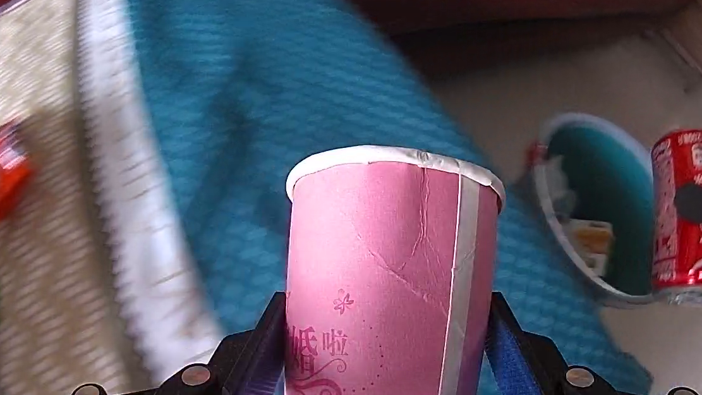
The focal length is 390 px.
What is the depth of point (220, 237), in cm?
19.9
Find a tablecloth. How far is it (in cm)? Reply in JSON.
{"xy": [245, 91], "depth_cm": 24.6}
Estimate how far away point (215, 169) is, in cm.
21.6
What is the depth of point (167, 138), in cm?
21.8
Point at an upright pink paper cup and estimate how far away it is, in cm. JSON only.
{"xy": [389, 319], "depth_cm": 8.5}
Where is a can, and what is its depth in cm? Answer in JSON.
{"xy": [692, 218], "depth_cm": 14.2}
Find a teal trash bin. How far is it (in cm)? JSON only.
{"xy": [598, 199], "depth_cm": 48.4}
